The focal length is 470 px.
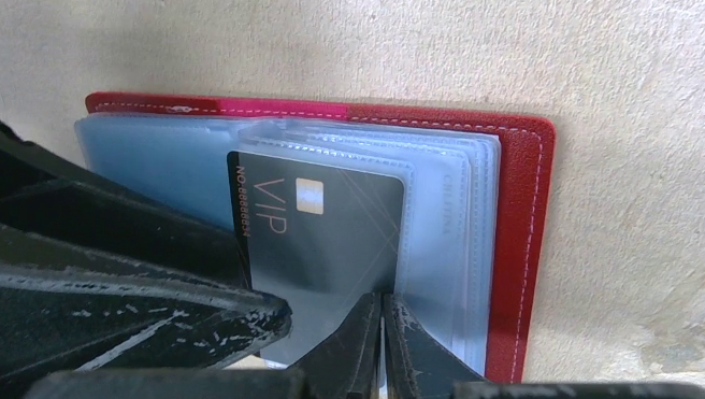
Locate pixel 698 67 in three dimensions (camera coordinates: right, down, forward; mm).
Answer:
(79, -30, 102)

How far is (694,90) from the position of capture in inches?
4.09

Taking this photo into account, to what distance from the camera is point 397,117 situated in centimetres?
13.5

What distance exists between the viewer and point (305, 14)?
13.5 centimetres

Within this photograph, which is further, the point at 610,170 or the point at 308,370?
the point at 610,170

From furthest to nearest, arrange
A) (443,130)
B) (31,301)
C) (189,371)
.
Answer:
1. (443,130)
2. (31,301)
3. (189,371)

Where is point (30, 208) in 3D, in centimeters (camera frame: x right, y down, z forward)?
(-8.5, 0.3, 13.0)

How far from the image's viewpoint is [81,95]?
18.2 centimetres

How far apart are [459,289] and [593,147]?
0.054 m

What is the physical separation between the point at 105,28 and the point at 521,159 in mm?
143

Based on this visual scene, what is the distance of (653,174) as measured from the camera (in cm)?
11.4

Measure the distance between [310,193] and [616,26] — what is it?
9.1 cm

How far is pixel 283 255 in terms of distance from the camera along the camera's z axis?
0.509 ft

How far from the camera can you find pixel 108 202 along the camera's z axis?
0.138m

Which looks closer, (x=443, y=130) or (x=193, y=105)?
(x=443, y=130)

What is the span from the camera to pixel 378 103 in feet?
0.449

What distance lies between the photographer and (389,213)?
0.135 meters

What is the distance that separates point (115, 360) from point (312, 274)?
0.061 m

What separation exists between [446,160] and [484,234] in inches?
0.96

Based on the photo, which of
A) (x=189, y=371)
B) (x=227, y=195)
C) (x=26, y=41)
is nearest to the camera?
(x=189, y=371)

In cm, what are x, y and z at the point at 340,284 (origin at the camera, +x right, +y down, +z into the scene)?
(-0.4, 2.8, 15.2)

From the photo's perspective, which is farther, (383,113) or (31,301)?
(383,113)

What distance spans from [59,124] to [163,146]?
2.51 inches
